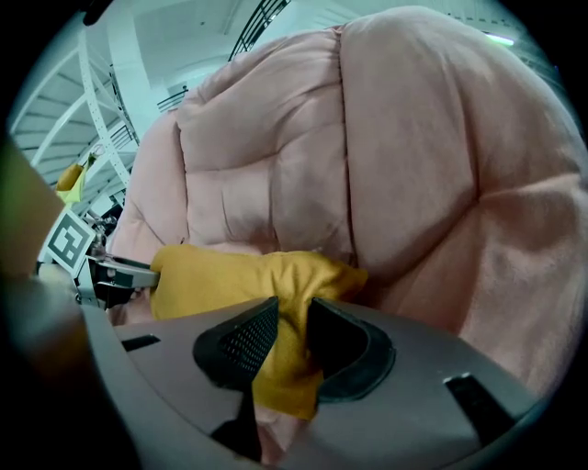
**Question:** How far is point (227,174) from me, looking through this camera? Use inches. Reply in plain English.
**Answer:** Depth: 8.7 inches.

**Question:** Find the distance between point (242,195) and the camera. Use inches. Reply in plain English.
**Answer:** The depth is 8.5 inches.

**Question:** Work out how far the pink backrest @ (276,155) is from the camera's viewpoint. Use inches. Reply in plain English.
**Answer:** Estimated at 7.0 inches.

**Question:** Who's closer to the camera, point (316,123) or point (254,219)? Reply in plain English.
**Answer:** The closer one is point (316,123).

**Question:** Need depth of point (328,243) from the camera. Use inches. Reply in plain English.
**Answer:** Depth: 6.4 inches.

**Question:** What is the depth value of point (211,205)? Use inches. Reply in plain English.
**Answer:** Its depth is about 9.3 inches.

